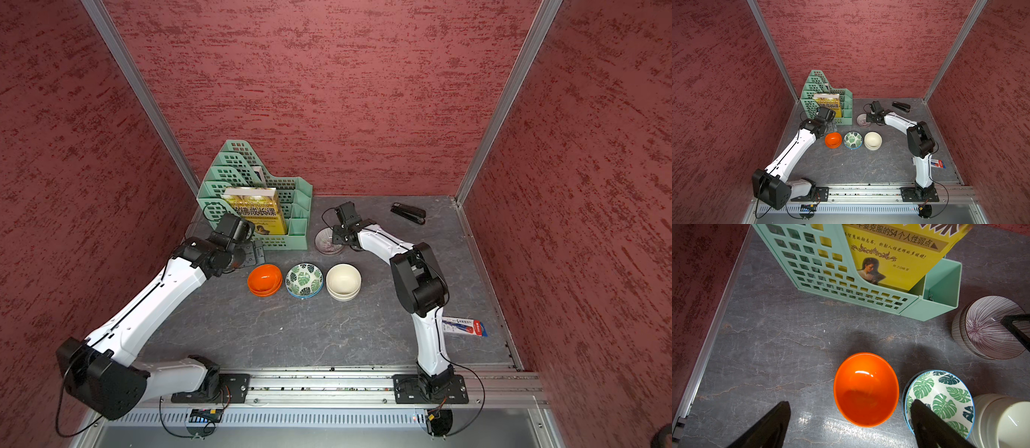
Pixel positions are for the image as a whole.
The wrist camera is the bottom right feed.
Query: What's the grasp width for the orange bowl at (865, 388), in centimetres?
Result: 11.1 centimetres
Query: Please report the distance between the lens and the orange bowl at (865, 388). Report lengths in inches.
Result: 10.0 inches
